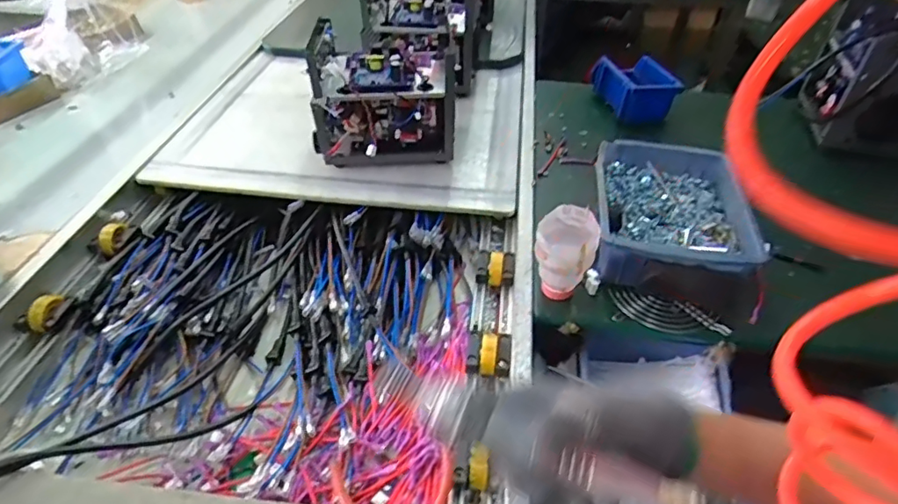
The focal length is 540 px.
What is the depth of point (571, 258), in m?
0.598
